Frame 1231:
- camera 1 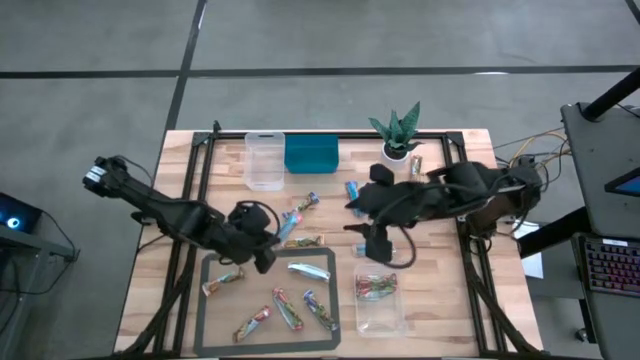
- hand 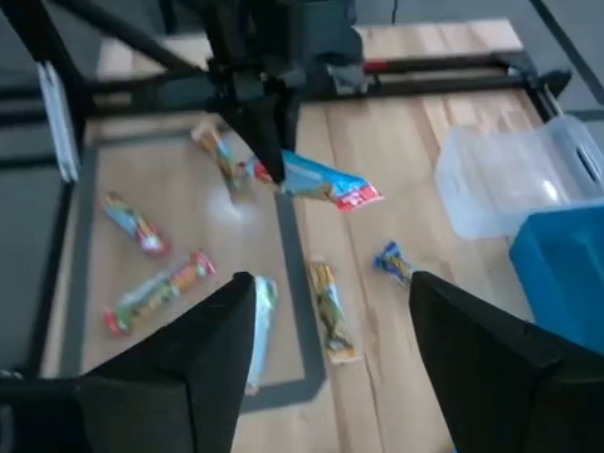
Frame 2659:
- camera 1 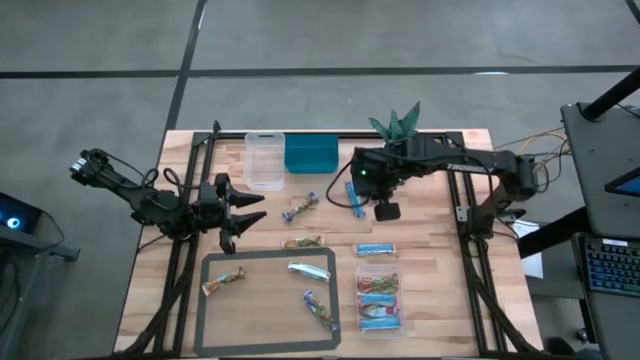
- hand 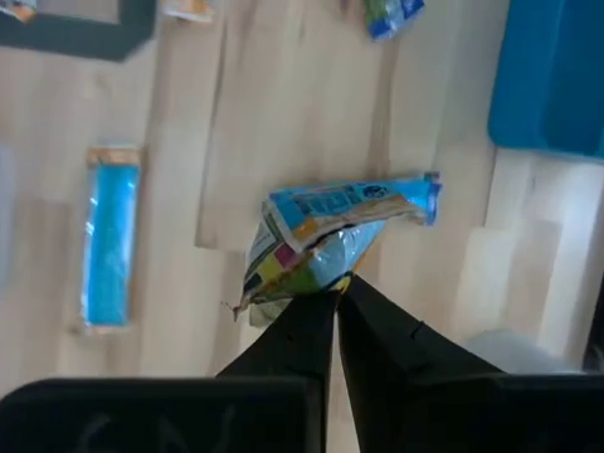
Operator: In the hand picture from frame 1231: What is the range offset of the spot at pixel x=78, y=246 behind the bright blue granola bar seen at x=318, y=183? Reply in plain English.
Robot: The gap is 25cm.
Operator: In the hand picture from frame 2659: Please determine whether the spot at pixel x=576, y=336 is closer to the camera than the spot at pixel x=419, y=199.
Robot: No
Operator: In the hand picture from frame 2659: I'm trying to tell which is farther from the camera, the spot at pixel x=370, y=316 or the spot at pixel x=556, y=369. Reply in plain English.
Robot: I'd go with the spot at pixel x=556, y=369.
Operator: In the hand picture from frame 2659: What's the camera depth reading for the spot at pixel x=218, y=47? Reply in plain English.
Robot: It's 29cm away.
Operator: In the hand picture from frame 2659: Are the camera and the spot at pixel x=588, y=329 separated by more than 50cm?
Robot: No
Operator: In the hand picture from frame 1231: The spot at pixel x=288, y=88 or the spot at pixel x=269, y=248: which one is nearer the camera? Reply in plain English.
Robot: The spot at pixel x=288, y=88, by the look of it.
